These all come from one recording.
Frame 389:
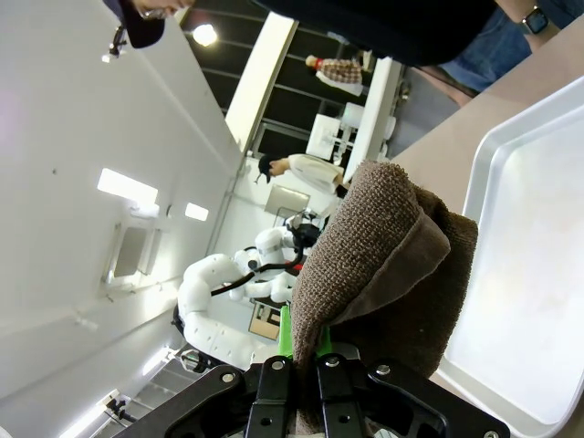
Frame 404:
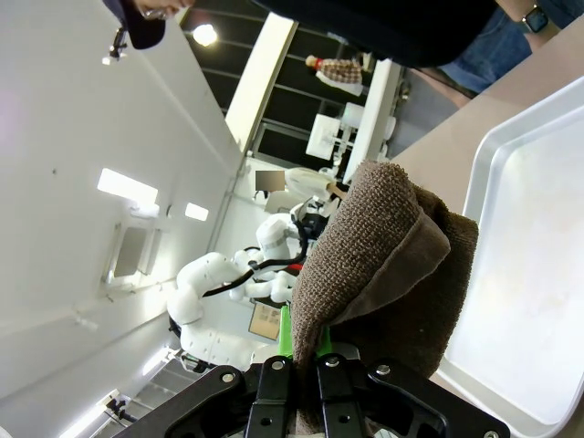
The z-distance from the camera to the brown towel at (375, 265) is 11 centimeters.
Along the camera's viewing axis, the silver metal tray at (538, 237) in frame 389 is 30 centimeters out.
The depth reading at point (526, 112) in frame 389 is 34 centimeters.
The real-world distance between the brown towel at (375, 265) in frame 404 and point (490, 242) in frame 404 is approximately 38 centimeters.
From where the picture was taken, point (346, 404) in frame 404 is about 8 centimeters away.
